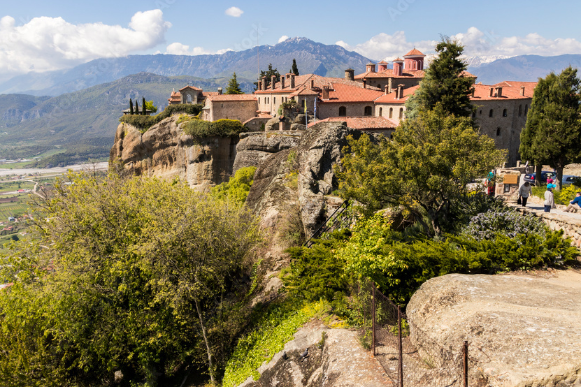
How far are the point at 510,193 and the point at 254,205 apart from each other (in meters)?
14.9

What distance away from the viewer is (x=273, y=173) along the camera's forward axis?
26537mm

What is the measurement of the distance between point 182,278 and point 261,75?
61.4 meters

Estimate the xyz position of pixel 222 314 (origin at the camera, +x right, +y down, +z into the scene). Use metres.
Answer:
(-3.09, 5.50, 16.68)

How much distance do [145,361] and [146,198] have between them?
7.44 m

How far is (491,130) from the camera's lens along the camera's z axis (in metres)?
53.9

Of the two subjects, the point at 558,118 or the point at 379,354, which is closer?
the point at 379,354

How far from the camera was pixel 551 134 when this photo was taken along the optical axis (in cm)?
2774

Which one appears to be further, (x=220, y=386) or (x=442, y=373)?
(x=220, y=386)

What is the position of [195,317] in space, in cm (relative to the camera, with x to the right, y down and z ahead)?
(-441, 573, 1692)

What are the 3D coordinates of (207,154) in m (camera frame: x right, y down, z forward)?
(-10.89, -5.04, 48.34)

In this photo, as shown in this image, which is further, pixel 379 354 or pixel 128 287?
pixel 128 287

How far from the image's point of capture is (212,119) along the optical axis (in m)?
52.1

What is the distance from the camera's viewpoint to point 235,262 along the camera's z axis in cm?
1771

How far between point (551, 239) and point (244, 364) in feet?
38.8

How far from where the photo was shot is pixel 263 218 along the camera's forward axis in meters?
22.1

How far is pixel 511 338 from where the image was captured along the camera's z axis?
26.4ft

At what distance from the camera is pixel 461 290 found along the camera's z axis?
10635mm

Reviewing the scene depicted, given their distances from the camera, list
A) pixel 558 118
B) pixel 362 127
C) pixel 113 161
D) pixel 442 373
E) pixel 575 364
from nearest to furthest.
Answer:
1. pixel 575 364
2. pixel 442 373
3. pixel 558 118
4. pixel 362 127
5. pixel 113 161

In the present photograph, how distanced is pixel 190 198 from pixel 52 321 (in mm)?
9511

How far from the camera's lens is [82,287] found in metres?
15.1

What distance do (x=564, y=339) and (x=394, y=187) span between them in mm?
7794

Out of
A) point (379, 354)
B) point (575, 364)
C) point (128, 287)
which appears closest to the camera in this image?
point (575, 364)
